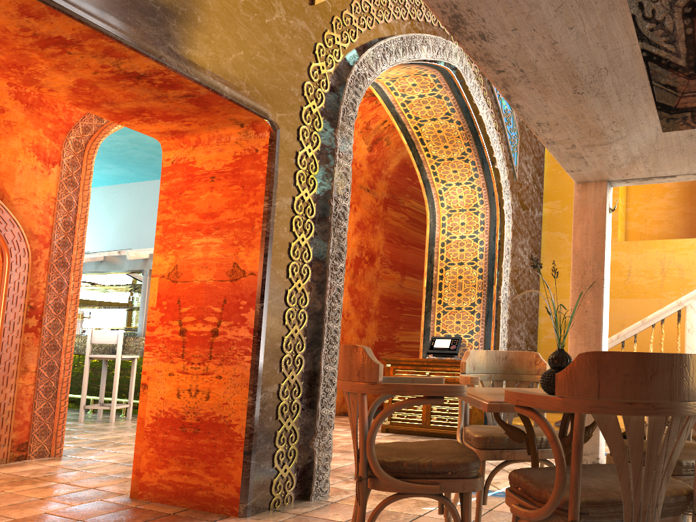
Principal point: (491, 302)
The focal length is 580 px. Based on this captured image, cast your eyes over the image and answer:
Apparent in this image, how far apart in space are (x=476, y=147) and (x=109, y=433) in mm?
5877

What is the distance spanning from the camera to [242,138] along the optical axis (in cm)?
419

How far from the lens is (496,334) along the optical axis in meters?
8.10

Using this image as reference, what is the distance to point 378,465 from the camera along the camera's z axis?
252 centimetres

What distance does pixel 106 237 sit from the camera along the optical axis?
39.9ft

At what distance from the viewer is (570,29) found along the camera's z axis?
238 centimetres

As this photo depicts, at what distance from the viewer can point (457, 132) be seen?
7584 mm

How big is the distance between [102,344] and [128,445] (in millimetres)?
3823

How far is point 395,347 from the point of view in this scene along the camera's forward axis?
1169 centimetres

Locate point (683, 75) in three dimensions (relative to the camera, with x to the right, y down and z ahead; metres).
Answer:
(0.96, -1.13, 2.90)

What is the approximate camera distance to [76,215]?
5.90m

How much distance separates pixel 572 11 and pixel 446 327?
20.6 feet

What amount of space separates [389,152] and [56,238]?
6080 millimetres

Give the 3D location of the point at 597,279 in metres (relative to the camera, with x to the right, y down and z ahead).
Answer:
(0.81, -0.17, 4.30)

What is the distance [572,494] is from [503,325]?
611 centimetres

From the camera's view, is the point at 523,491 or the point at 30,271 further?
the point at 30,271

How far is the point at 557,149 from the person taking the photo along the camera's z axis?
12.2ft

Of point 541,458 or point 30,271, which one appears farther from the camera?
point 30,271

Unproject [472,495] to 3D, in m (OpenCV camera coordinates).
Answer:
(-0.09, 1.56, 4.68)

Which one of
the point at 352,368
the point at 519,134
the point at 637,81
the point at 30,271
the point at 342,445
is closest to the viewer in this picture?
the point at 352,368

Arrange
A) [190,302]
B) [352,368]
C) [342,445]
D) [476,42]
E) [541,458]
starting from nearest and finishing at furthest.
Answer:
[476,42], [352,368], [541,458], [190,302], [342,445]

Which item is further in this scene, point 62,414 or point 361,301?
point 361,301

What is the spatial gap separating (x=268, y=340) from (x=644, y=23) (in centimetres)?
306
